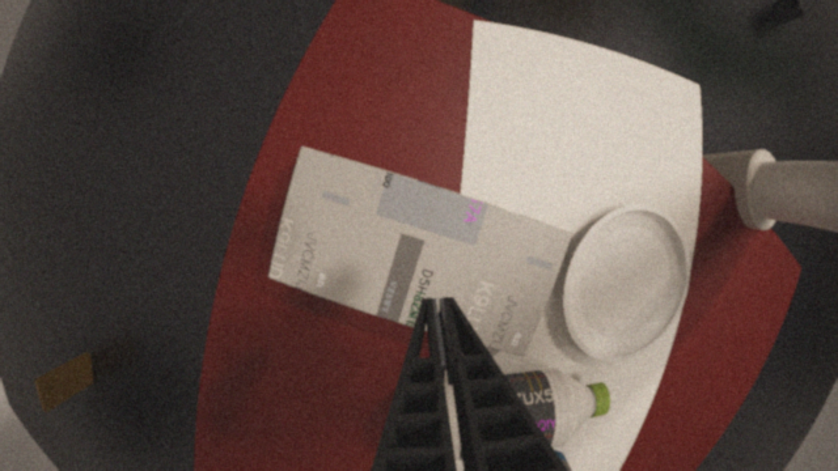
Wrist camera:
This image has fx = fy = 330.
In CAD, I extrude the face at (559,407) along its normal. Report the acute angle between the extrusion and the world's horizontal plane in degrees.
around 52°

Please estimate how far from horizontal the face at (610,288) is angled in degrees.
around 0°

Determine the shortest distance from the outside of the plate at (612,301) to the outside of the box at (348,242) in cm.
around 1.5 cm

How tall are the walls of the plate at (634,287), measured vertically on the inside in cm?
around 1.0 cm

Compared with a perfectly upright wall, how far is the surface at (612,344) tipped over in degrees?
around 67°

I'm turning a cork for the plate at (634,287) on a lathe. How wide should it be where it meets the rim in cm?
around 13.1 cm

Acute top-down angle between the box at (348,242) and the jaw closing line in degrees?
around 19°

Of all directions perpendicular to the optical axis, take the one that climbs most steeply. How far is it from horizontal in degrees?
around 7°

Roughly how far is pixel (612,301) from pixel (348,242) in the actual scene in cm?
around 22.3 cm

